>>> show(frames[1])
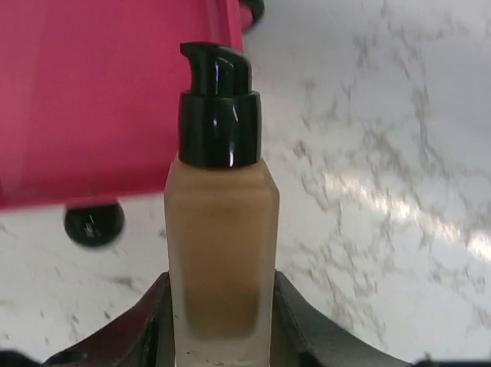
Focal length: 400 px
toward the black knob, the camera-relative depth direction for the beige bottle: farther
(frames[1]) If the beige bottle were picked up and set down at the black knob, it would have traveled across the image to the left.
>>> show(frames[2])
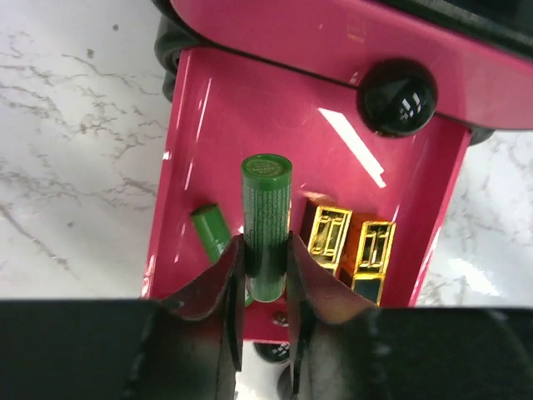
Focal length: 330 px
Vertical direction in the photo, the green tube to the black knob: up.
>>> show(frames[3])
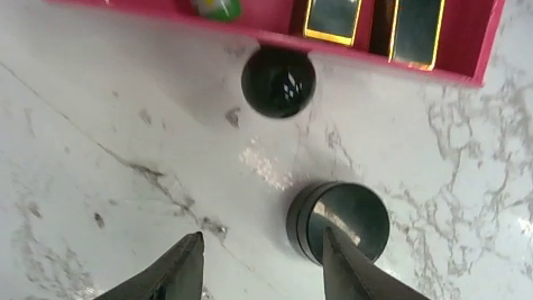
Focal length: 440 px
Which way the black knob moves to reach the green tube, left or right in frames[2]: left.
